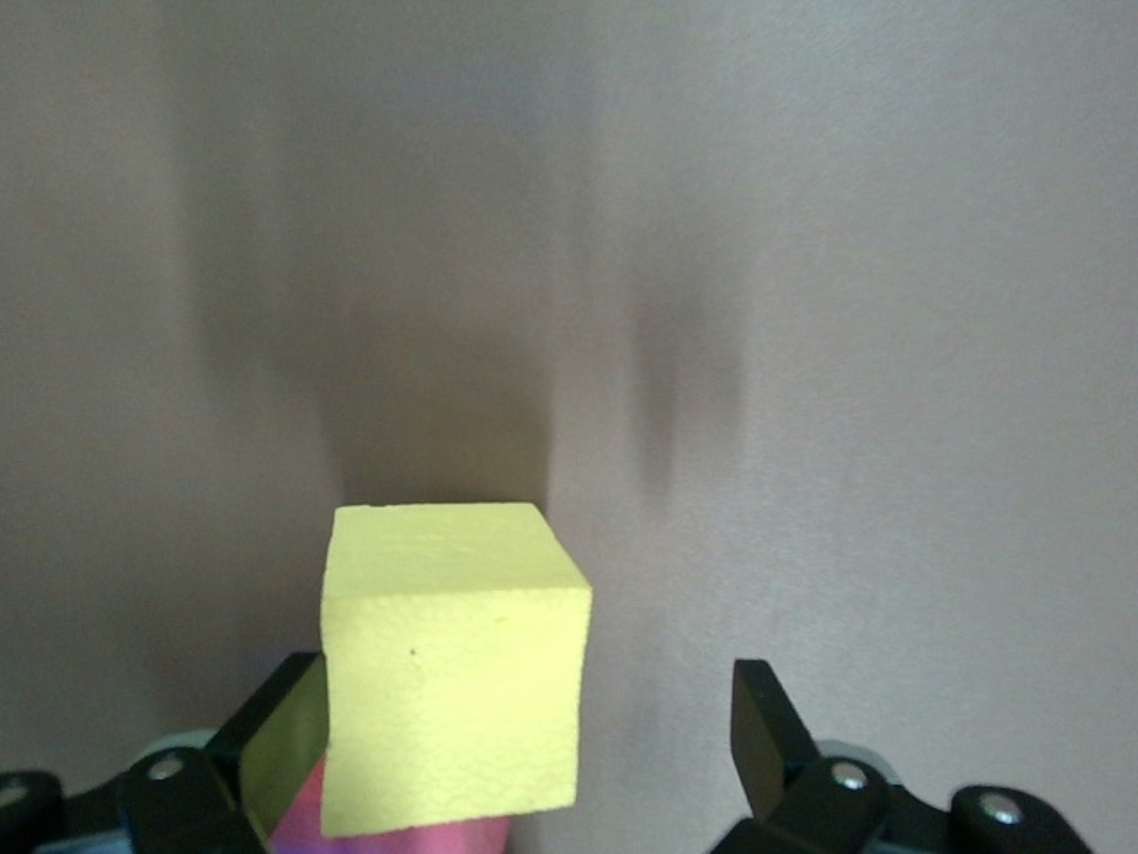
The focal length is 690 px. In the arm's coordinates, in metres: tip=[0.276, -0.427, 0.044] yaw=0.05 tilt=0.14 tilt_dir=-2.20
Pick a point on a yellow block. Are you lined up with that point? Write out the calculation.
Yellow block: pixel (456, 604)
Going straight down, the gripper lands at: (531, 695)
Error right in the picture ≈ -0.011 m
Error up in the picture ≈ 0.032 m
Picture right, in the arm's axes = (cos(yaw), sin(yaw)) = (cos(0.05), sin(0.05)) = (0.999, 0.050)
Picture up, in the arm's axes = (-sin(yaw), cos(yaw)) = (-0.050, 0.999)
Move = error right × picture right + error up × picture up = -0.011 × (0.999, 0.050) + 0.032 × (-0.050, 0.999) = (-0.013, 0.031) m
New position = tip + move = (0.276, -0.427) + (-0.013, 0.031) = (0.263, -0.396) m
Distance to move = √((-0.013)² + 0.031²) = 0.034 m
Lined up (within 0.02 m)? 0.034 ≥ 0.02, so no
